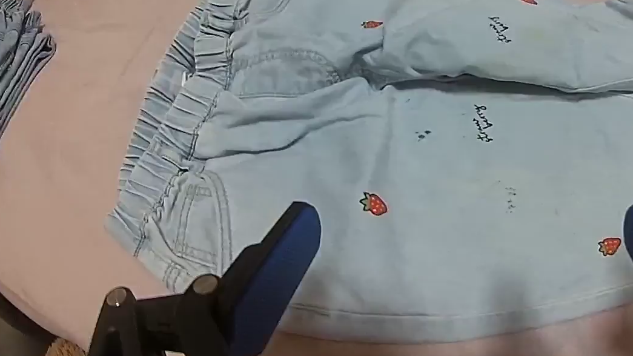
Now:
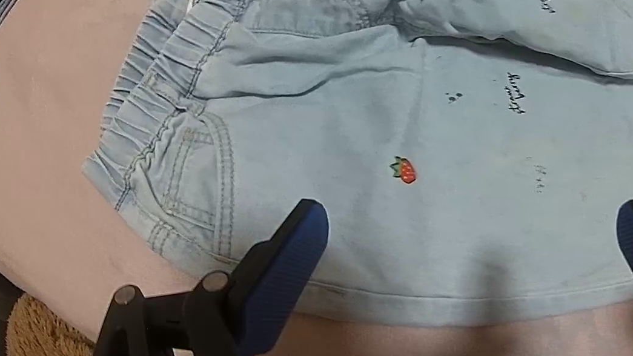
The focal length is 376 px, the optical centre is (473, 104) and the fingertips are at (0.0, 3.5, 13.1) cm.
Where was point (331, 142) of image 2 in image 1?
[310, 186]
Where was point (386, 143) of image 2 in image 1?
[356, 182]
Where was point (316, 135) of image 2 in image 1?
[298, 181]
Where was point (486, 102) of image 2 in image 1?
[455, 135]
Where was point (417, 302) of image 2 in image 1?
[396, 320]
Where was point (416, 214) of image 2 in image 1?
[389, 243]
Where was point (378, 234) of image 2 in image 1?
[354, 263]
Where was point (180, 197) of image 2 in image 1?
[187, 242]
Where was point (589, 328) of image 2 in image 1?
[573, 338]
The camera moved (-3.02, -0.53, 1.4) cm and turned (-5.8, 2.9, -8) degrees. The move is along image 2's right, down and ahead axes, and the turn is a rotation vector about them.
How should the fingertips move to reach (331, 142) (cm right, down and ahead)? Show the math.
In image 1: (310, 186)
Lens distortion: too large to triangulate
Depth ≈ 15.7 cm
Right of the camera ≈ -6.3 cm
Down from the camera ≈ 1.7 cm
From the fingertips = (right, down, depth) - fingertips = (-6.3, 1.7, 15.7) - (0.0, 3.5, 13.1) = (-6.3, -1.8, 2.6) cm
Would closing now pinch that exact spot? no
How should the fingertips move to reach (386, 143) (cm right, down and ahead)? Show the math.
In image 1: (356, 182)
Lens distortion: too large to triangulate
Depth ≈ 16.4 cm
Right of the camera = (x - centre x) * depth / focal length = (386 - 473) * 16.4 / 376 = -3.8 cm
Down from the camera = (y - centre y) * depth / focal length = (143 - 104) * 16.4 / 376 = 1.7 cm
From the fingertips = (right, down, depth) - fingertips = (-3.8, 1.7, 16.4) - (0.0, 3.5, 13.1) = (-3.8, -1.8, 3.3) cm
Would closing now pinch that exact spot? no
